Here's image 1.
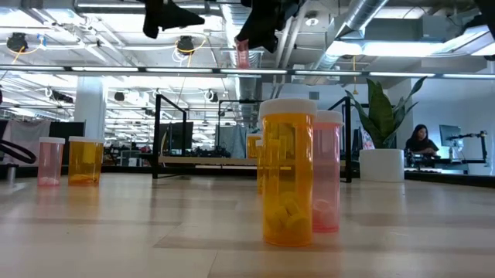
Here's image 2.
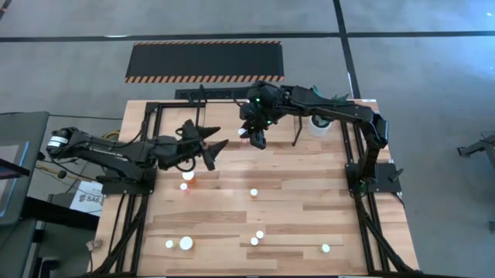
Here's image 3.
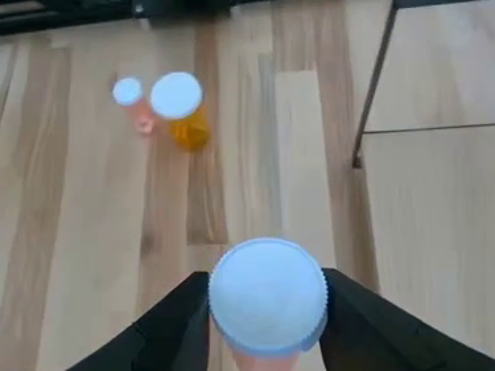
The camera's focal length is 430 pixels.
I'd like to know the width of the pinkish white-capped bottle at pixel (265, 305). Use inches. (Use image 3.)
1.0 inches

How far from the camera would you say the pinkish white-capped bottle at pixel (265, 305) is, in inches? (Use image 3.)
3.5 inches

